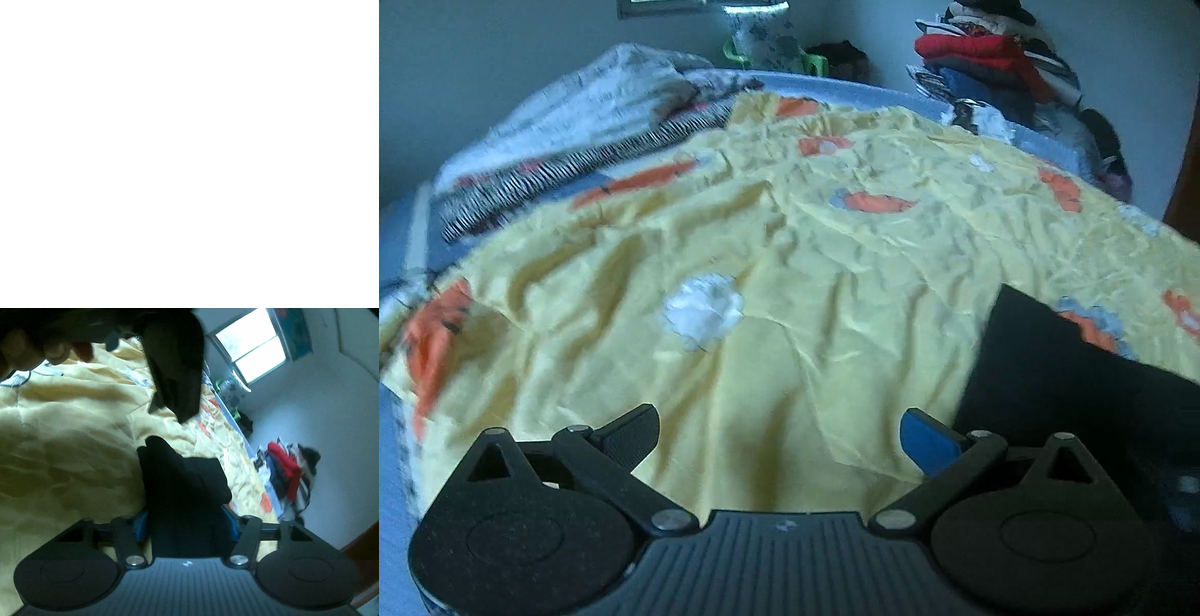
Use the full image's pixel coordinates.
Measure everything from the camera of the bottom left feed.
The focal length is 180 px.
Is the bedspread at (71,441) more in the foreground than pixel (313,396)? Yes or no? Yes
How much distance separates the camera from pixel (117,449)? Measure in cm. Approximately 17.4 cm
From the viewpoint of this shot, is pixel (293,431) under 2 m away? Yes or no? No
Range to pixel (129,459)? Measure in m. Approximately 0.182 m
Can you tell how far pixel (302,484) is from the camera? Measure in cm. Approximately 176.9 cm
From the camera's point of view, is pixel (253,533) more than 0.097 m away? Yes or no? No
